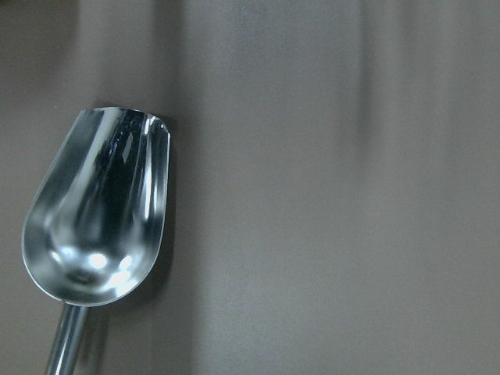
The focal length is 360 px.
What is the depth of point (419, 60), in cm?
28.9
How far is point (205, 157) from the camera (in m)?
0.29
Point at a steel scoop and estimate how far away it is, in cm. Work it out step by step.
Position in the image: (94, 219)
Opposite edges: (23, 232), (160, 252)
Size in pixels = sqrt((160 - 23)**2 + (252 - 232)**2) = 138 px
Physical size ~ 9.6 cm
Distance = focal length * physical size / size in pixels = 360 * 9.6 / 138 = 25.0 cm
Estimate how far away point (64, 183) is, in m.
0.26
